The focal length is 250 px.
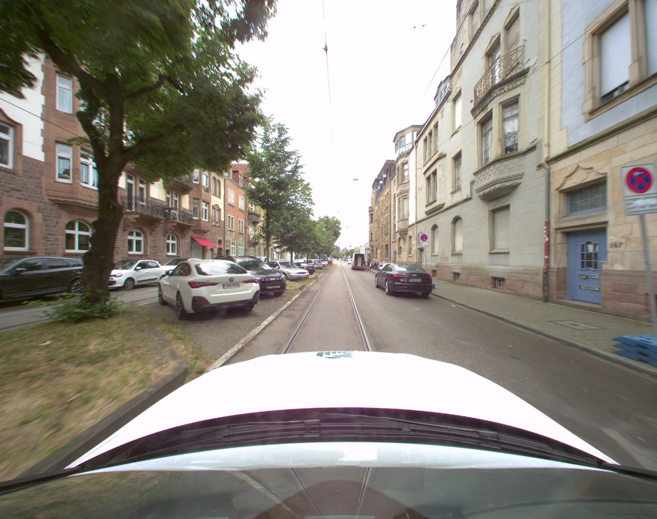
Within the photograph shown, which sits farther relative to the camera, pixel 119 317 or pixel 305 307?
pixel 305 307

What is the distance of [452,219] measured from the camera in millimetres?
14962

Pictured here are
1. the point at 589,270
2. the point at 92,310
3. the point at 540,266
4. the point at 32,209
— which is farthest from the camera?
the point at 32,209

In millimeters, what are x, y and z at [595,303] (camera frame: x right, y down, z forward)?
(7343, 1263, 6891)

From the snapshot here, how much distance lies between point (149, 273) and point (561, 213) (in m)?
18.5

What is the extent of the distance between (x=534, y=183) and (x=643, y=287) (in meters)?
4.53

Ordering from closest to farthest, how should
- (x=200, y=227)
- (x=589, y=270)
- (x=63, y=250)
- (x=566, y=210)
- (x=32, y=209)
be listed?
(x=589, y=270) → (x=566, y=210) → (x=32, y=209) → (x=63, y=250) → (x=200, y=227)

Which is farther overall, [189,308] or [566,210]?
[566,210]

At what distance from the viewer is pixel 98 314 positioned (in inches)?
209

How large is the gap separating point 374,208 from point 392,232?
18194 millimetres

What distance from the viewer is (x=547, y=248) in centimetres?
808

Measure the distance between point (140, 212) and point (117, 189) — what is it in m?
14.2

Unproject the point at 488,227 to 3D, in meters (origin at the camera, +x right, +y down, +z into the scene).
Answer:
(7.21, -1.41, 11.40)

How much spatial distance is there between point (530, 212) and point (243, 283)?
10.0 meters

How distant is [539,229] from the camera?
8.51m

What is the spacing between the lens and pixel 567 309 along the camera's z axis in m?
7.01

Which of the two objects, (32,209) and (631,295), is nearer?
(631,295)

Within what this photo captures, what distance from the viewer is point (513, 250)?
32.0 ft

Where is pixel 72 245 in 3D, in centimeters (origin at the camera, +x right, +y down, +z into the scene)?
(-1682, -81, 1585)

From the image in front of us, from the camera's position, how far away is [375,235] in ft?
154

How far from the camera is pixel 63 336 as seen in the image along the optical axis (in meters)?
4.19

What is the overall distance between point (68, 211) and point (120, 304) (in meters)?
12.9

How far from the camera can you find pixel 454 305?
28.1 feet
